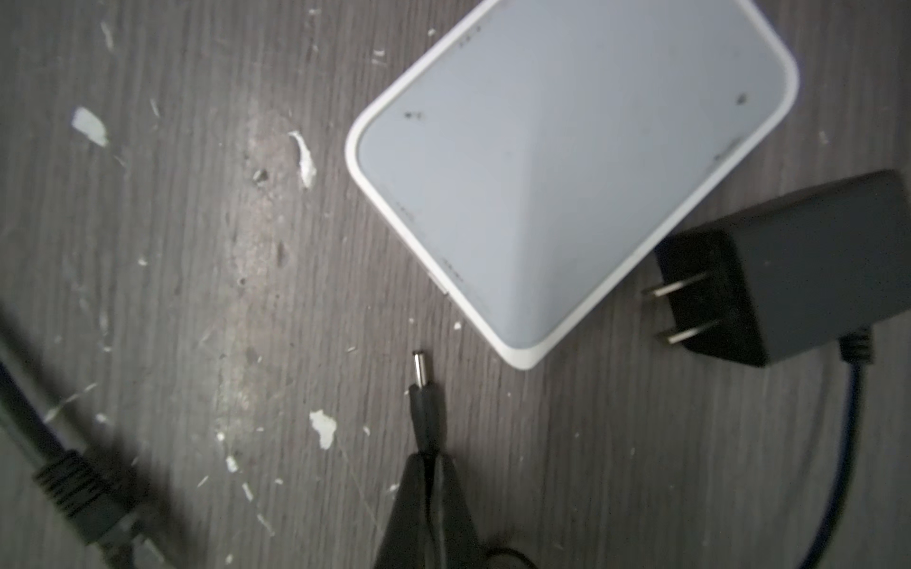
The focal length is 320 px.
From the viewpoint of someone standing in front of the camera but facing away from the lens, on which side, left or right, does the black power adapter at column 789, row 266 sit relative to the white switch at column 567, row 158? Right
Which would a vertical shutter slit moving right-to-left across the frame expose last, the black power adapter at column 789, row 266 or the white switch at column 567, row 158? The white switch
